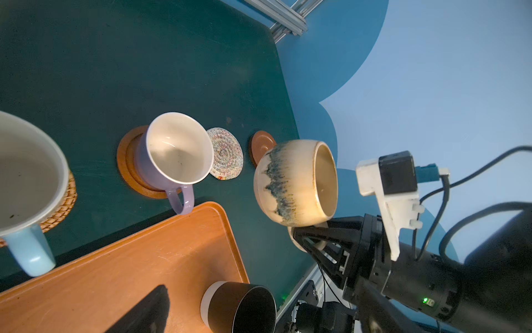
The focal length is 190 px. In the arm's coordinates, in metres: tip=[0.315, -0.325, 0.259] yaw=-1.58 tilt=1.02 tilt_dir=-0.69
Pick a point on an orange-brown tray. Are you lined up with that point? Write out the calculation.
Orange-brown tray: pixel (183, 253)
Where the gripper would land if lowered straight down: (134, 257)
Error right in the picture ~ 0.069 m
Error up in the picture ~ 0.000 m
Picture right, in the arm's axes = (cos(yaw), sin(yaw)) = (cos(-1.58), sin(-1.58)) = (-0.009, -1.000)
Picture up, in the arm's axes = (-sin(yaw), cos(yaw)) = (1.000, -0.009)
Move = error right * picture right + error up * picture up = 0.069 * (-0.009, -1.000) + 0.000 * (1.000, -0.009) = (-0.001, -0.069) m
New position = tip + move = (0.315, -0.325) + (-0.001, -0.069) = (0.314, -0.394) m
Distance to move = sqrt((-0.001)**2 + (-0.069)**2) = 0.069 m
Lined up (within 0.02 m)? 0.069 >= 0.02, so no
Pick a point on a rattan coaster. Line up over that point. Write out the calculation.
Rattan coaster: pixel (59, 217)
Where the gripper would land if lowered straight down: (134, 257)
Error right in the picture ~ -0.079 m
Error up in the picture ~ 0.046 m
Picture right, in the arm's axes = (cos(yaw), sin(yaw)) = (cos(-1.58), sin(-1.58)) = (-0.009, -1.000)
Picture up, in the arm's axes = (-sin(yaw), cos(yaw)) = (1.000, -0.009)
Move = error right * picture right + error up * picture up = -0.079 * (-0.009, -1.000) + 0.046 * (1.000, -0.009) = (0.047, 0.079) m
New position = tip + move = (0.315, -0.325) + (0.047, 0.079) = (0.362, -0.246) m
Distance to move = sqrt(0.047**2 + 0.079**2) = 0.092 m
Lined up before the move (within 0.02 m)? 0.092 >= 0.02, so no
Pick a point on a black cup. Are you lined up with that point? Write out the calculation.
Black cup: pixel (237, 307)
Where the gripper would land if lowered straight down: (134, 257)
Error right in the picture ~ 0.107 m
Error up in the picture ~ -0.061 m
Picture right, in the arm's axes = (cos(yaw), sin(yaw)) = (cos(-1.58), sin(-1.58)) = (-0.009, -1.000)
Picture up, in the arm's axes = (-sin(yaw), cos(yaw)) = (1.000, -0.009)
Move = error right * picture right + error up * picture up = 0.107 * (-0.009, -1.000) + (-0.061) * (1.000, -0.009) = (-0.062, -0.106) m
New position = tip + move = (0.315, -0.325) + (-0.062, -0.106) = (0.253, -0.431) m
Distance to move = sqrt((-0.062)**2 + (-0.106)**2) = 0.123 m
Lined up (within 0.02 m)? 0.123 >= 0.02, so no
